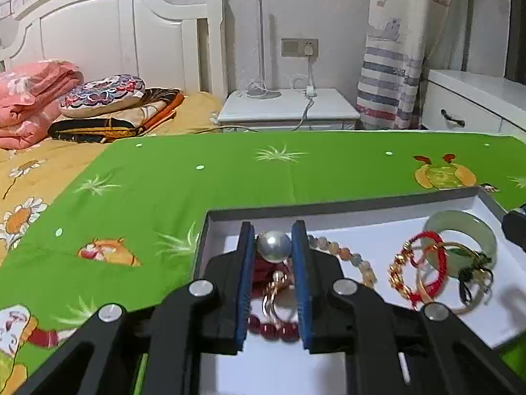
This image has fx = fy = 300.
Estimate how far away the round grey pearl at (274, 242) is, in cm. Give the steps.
Real span ≈ 1.3 cm
Endpoints: (274, 231), (274, 262)
Span in the image = 262 - 231 = 31 px
Depth = focal length × real span / span in the image = 300 × 1.3 / 31 = 12.6 cm
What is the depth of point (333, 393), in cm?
13.3
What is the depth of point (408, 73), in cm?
87.4
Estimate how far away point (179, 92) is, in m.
1.259
